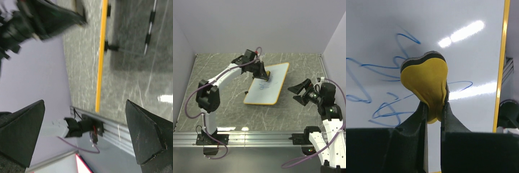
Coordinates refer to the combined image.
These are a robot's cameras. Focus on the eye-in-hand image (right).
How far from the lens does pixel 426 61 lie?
0.11 meters

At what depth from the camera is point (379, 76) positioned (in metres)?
0.18

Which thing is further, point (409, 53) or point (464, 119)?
point (464, 119)

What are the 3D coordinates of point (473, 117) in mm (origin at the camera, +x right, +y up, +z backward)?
(64, -49, -213)

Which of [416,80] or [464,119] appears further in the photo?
[464,119]

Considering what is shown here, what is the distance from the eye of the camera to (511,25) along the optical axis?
55.6cm

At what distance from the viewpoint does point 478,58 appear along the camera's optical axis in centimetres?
17.1

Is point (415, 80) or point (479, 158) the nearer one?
point (479, 158)

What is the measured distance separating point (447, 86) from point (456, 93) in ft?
0.22

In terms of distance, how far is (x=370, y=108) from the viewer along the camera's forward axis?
194mm

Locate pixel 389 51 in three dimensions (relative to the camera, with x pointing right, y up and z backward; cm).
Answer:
(-4.9, 4.0, -16.4)

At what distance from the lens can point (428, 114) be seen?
12.9cm

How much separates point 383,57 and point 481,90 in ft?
0.43

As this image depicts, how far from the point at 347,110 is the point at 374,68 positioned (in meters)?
0.07

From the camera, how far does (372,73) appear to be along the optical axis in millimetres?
175

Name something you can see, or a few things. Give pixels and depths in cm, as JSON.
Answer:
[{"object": "blue scribbles", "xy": [379, 70], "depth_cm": 17.4}, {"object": "yellow eraser", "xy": [425, 77], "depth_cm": 11.2}]

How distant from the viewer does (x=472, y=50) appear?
0.17 metres

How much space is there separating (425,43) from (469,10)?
2.33 inches
